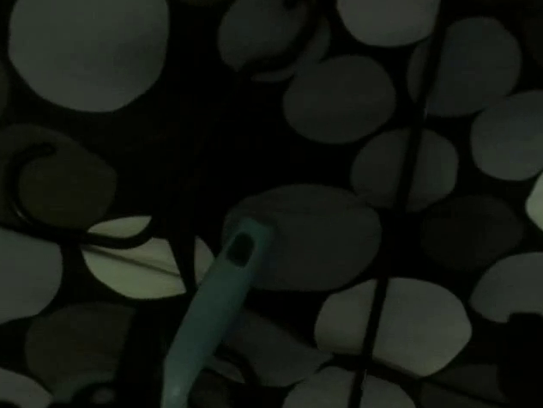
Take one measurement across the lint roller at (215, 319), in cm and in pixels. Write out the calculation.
Physical size ~ 2.8 cm
Endpoints: (189, 307), (232, 327)
Size in pixels = sqrt((232 - 189)**2 + (327 - 307)**2) = 47 px
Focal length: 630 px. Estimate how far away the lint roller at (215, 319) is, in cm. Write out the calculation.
Depth = focal length * physical size / size in pixels = 630 * 2.8 / 47 = 37.5 cm
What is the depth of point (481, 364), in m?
0.397
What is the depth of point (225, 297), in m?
0.361
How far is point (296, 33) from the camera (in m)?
0.341
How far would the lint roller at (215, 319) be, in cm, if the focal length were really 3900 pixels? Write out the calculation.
Depth = focal length * physical size / size in pixels = 3900 * 2.8 / 47 = 232.3 cm
